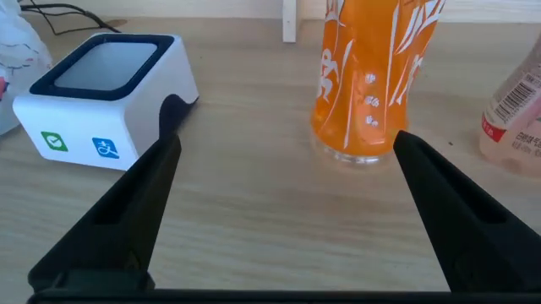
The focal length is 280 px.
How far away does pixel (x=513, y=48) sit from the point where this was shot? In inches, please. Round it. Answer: roughly 14 in
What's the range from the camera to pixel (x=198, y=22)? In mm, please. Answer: roughly 506 mm
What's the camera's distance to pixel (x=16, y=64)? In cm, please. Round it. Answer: roughly 30 cm
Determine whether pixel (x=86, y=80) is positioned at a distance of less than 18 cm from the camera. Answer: no
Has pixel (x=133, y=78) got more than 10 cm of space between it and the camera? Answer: yes
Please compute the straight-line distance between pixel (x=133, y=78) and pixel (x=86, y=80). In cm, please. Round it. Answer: roughly 5 cm
